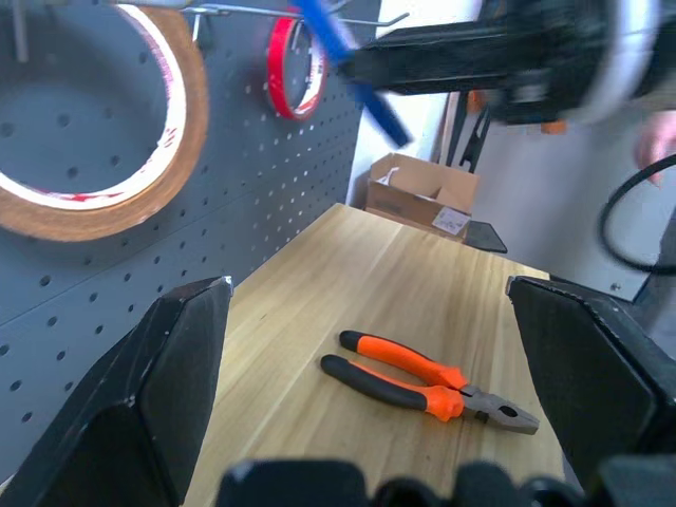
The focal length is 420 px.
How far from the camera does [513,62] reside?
16.2cm

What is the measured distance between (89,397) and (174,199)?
0.222 m

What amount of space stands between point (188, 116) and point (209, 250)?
0.135 meters

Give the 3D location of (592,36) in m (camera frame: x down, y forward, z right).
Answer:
(-0.080, 0.150, 0.093)

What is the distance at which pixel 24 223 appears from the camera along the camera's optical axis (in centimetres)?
16.6

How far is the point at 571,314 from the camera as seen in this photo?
0.260ft

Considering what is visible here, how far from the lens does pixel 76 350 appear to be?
23.1 centimetres

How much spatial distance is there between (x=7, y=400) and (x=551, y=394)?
0.794 ft

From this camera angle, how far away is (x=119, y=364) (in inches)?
2.55

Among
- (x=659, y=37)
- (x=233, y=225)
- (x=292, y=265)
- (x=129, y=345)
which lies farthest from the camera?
(x=292, y=265)

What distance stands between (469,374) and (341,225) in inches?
10.04

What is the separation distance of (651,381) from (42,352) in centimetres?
25.1

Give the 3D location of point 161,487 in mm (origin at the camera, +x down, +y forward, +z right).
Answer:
(37, 65, -28)

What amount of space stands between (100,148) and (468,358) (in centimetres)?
31.6

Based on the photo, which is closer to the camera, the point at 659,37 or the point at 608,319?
the point at 608,319

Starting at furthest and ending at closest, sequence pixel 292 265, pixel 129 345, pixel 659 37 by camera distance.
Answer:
pixel 292 265 → pixel 659 37 → pixel 129 345

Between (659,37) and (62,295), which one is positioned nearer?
(659,37)

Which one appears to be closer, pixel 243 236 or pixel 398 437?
pixel 398 437

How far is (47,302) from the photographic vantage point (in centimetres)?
20.3

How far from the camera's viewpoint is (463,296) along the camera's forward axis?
17.64 inches

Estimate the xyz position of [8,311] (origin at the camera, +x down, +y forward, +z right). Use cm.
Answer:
(2.5, 18.6, -14.9)

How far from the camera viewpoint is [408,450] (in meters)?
0.276

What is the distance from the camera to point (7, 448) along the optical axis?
0.694ft
